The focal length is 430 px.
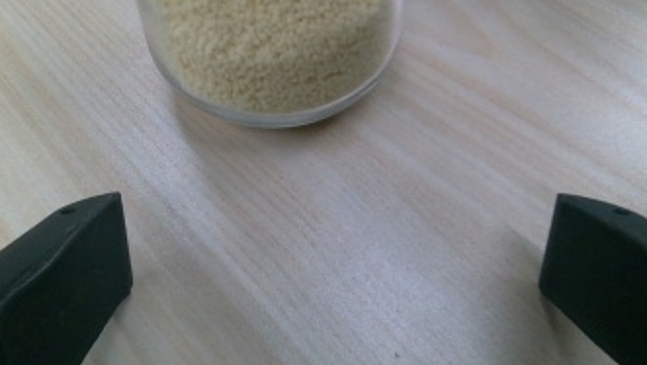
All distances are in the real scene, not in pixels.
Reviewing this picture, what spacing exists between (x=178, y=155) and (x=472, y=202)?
8.1 cm

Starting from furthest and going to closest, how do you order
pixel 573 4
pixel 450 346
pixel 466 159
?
pixel 573 4 > pixel 466 159 > pixel 450 346

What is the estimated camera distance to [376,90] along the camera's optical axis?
0.132m

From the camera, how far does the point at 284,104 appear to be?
0.348 feet

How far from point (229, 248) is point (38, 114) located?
0.242ft

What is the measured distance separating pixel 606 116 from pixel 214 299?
0.125 metres

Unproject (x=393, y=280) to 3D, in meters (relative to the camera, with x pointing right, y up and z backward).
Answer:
(0.017, -0.024, -0.105)

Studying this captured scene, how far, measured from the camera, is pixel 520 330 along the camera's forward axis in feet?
0.332

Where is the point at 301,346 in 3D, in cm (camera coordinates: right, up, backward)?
(-0.5, -3.7, -9.6)

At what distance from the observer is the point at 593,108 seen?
0.133 meters

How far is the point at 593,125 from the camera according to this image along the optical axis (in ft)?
0.427

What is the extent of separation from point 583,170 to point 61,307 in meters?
0.129

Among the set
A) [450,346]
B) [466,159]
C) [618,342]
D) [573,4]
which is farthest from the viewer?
[573,4]

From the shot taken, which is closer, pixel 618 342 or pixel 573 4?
pixel 618 342

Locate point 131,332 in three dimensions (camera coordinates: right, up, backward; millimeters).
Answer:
(-44, -35, -95)

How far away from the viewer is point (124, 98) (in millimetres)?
125

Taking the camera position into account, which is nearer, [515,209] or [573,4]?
[515,209]

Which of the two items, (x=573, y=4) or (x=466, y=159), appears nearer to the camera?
(x=466, y=159)

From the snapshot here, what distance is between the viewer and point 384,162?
0.394ft

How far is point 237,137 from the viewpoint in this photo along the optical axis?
121 mm

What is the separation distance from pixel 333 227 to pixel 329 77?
0.124ft

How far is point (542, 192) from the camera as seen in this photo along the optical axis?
119mm

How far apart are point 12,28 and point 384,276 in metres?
0.145
